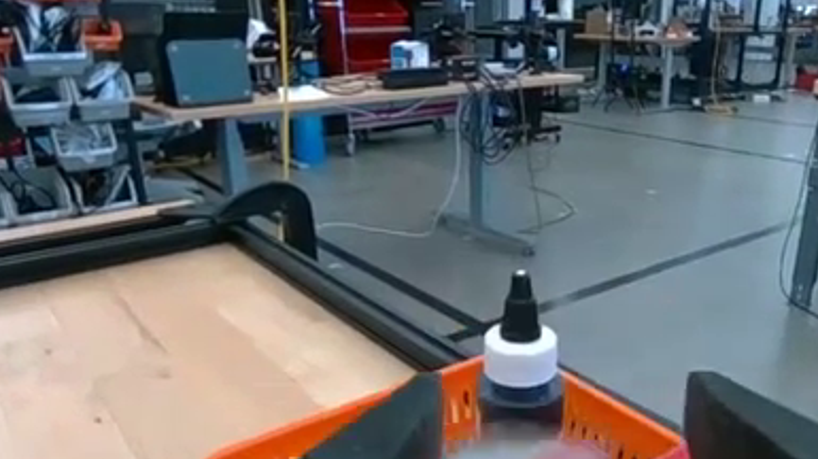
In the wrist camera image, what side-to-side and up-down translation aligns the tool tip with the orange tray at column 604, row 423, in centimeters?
3.6 to the right, 10.4 down

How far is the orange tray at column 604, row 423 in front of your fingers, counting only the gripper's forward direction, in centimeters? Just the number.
15.9

